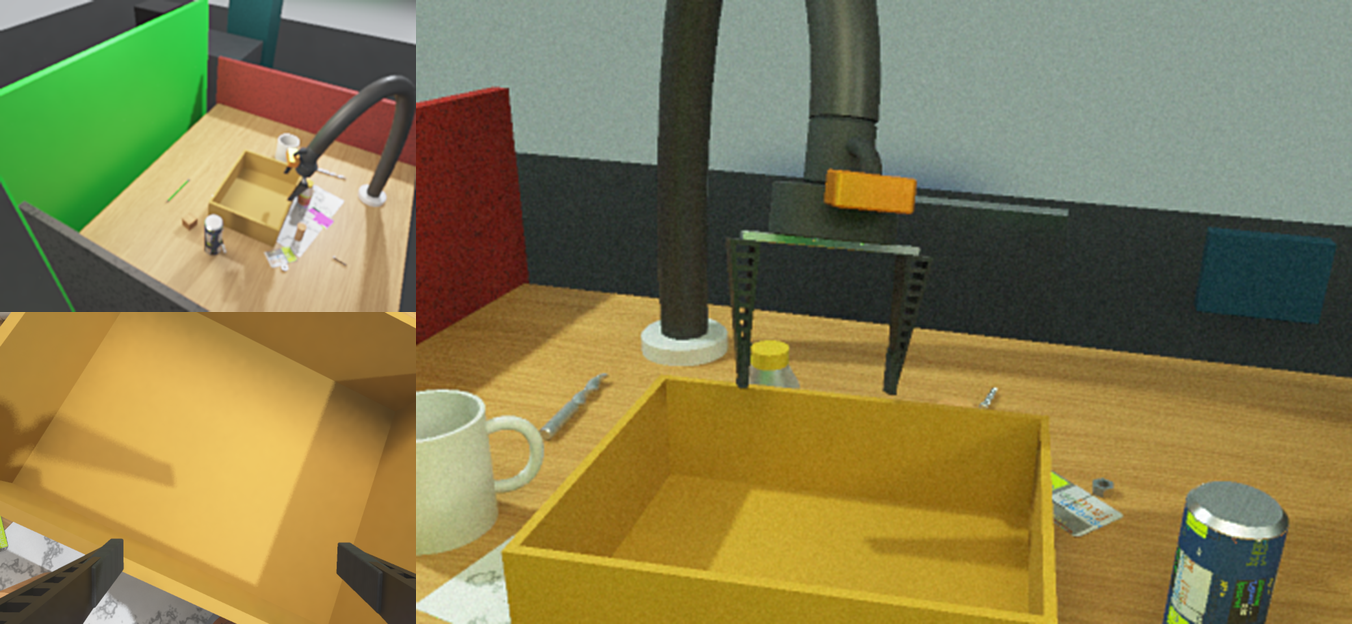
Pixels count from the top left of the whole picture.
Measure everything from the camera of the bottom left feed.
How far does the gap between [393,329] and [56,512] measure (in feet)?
0.897

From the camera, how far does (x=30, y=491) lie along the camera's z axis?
0.220 m

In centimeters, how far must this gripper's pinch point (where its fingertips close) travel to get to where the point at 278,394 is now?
18.5

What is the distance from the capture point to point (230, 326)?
0.270m

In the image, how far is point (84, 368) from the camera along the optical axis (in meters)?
0.246

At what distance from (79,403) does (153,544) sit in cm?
13.9

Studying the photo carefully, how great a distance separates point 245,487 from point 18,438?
18.5cm

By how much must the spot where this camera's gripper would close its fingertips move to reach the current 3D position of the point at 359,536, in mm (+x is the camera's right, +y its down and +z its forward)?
(126, 18, 112)

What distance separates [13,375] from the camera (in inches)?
6.78

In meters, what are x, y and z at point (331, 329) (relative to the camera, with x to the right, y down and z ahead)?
(0.101, -0.114, 0.224)

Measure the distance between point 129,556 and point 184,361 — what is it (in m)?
0.187

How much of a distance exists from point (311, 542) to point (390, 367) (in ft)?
0.543

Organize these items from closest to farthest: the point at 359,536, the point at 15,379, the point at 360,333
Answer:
the point at 15,379 → the point at 360,333 → the point at 359,536

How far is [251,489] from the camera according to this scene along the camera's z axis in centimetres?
24.5

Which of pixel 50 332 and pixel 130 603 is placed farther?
pixel 130 603

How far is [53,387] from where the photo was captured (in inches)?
8.49

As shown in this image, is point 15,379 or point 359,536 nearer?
point 15,379

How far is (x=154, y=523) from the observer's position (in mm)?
229

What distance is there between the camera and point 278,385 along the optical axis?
26.8 cm

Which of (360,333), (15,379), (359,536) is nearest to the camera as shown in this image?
(15,379)

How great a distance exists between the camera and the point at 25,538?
0.218m

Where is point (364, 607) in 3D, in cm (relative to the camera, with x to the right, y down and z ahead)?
(11.7, 10.5, 20.5)

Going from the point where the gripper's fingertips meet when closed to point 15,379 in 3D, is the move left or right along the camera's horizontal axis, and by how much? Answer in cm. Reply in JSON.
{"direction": "left", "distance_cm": 13.5}

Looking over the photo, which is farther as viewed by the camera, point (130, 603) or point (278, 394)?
point (278, 394)

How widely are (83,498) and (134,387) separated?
0.351ft

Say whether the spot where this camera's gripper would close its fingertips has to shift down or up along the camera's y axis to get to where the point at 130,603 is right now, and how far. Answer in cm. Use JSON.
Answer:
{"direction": "down", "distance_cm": 6.6}

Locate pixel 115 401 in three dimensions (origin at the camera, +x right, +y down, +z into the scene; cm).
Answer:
(-8.3, -6.0, 24.4)
